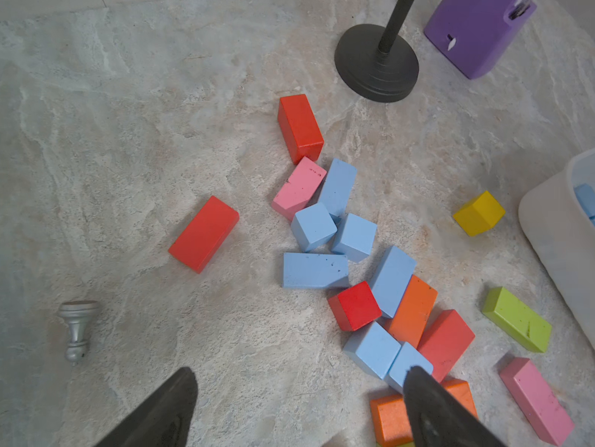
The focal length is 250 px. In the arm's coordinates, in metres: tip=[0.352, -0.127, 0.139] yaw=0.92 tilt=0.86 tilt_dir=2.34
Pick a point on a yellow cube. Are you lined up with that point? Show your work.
Yellow cube: pixel (482, 213)
Going straight down, the gripper lands at: (276, 355)
Gap right in the picture ≈ 0.199 m
Gap up in the picture ≈ 0.121 m
Picture right, in the arm's axes = (cos(yaw), sin(yaw)) = (cos(0.92), sin(0.92)) = (0.606, 0.796)
Picture up, in the arm's axes = (-sin(yaw), cos(yaw)) = (-0.796, 0.606)
Move = gap right · picture right + gap up · picture up = 0.199 · (0.606, 0.796) + 0.121 · (-0.796, 0.606) = (0.024, 0.232) m
Target = tip + move = (0.352, -0.127) + (0.024, 0.232) = (0.376, 0.105) m
Distance to move = √(0.024² + 0.232²) = 0.233 m
Lined up (within 0.02 m)? 0.233 ≥ 0.02, so no
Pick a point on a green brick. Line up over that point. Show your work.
Green brick: pixel (509, 313)
Going straight down, the gripper lands at: (276, 355)
Gap right in the picture ≈ 0.220 m
Gap up in the picture ≈ 0.033 m
Picture right, in the arm's axes = (cos(yaw), sin(yaw)) = (cos(0.92), sin(0.92)) = (0.606, 0.796)
Picture up, in the arm's axes = (-sin(yaw), cos(yaw)) = (-0.796, 0.606)
Move = gap right · picture right + gap up · picture up = 0.220 · (0.606, 0.796) + 0.033 · (-0.796, 0.606) = (0.107, 0.195) m
Target = tip + move = (0.352, -0.127) + (0.107, 0.195) = (0.459, 0.068) m
Distance to move = √(0.107² + 0.195²) = 0.222 m
Lined up to begin with (within 0.02 m)? 0.222 ≥ 0.02, so no
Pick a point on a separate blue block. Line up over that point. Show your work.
Separate blue block: pixel (409, 357)
Going straight down, the gripper lands at: (276, 355)
Gap right in the picture ≈ 0.100 m
Gap up in the picture ≈ -0.001 m
Picture right, in the arm's axes = (cos(yaw), sin(yaw)) = (cos(0.92), sin(0.92)) = (0.606, 0.796)
Picture up, in the arm's axes = (-sin(yaw), cos(yaw)) = (-0.796, 0.606)
Move = gap right · picture right + gap up · picture up = 0.100 · (0.606, 0.796) + (-0.001) · (-0.796, 0.606) = (0.061, 0.079) m
Target = tip + move = (0.352, -0.127) + (0.061, 0.079) = (0.413, -0.048) m
Distance to move = √(0.061² + 0.079²) = 0.100 m
Lined up to begin with (within 0.02 m)? 0.100 ≥ 0.02, so no
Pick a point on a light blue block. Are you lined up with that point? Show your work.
Light blue block: pixel (371, 348)
Going straight down, the gripper lands at: (276, 355)
Gap right in the picture ≈ 0.070 m
Gap up in the picture ≈ 0.006 m
Picture right, in the arm's axes = (cos(yaw), sin(yaw)) = (cos(0.92), sin(0.92)) = (0.606, 0.796)
Picture up, in the arm's axes = (-sin(yaw), cos(yaw)) = (-0.796, 0.606)
Move = gap right · picture right + gap up · picture up = 0.070 · (0.606, 0.796) + 0.006 · (-0.796, 0.606) = (0.038, 0.059) m
Target = tip + move = (0.352, -0.127) + (0.038, 0.059) = (0.390, -0.068) m
Distance to move = √(0.038² + 0.059²) = 0.070 m
Lined up (within 0.02 m)? 0.070 ≥ 0.02, so no
